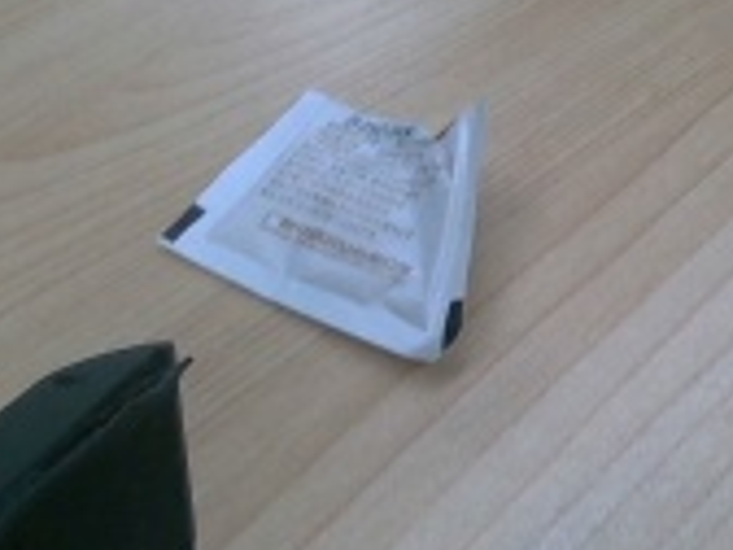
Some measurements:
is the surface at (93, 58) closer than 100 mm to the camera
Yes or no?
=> no
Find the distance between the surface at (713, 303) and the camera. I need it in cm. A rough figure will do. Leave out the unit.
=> 17
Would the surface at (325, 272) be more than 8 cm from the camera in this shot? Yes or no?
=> yes
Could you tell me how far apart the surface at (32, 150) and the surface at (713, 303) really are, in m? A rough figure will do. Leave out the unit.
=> 0.15
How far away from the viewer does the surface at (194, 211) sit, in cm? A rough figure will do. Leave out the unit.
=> 20
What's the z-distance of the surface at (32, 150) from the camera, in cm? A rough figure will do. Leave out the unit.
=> 22
